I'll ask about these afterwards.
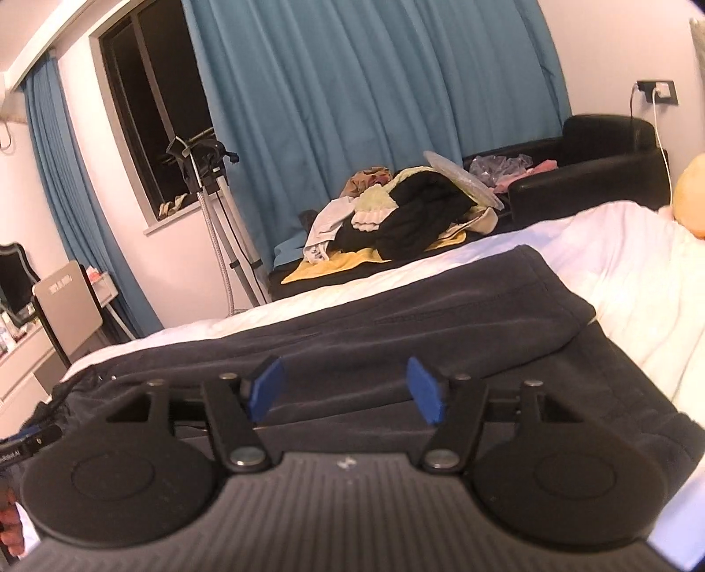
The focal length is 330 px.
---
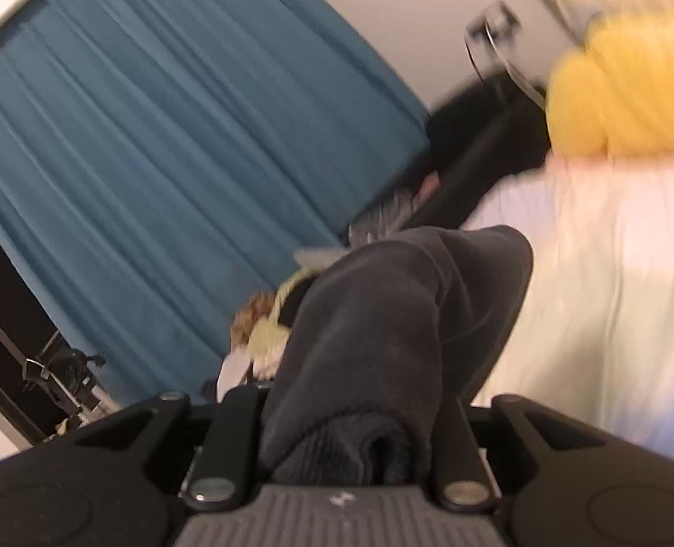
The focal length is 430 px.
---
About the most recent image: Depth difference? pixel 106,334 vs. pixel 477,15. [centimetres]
37.8
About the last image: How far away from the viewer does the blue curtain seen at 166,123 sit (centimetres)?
147.6
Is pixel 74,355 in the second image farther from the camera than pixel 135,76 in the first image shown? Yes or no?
No.
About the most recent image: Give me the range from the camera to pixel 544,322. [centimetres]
37.6
